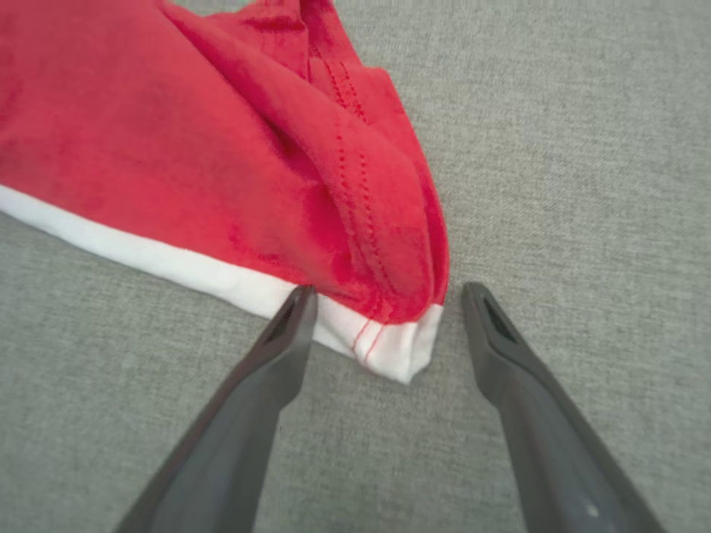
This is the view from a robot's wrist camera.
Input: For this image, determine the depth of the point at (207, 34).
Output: 110 mm
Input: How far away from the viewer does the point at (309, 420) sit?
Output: 92 mm
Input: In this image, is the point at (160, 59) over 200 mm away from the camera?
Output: No
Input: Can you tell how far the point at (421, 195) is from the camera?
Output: 91 mm
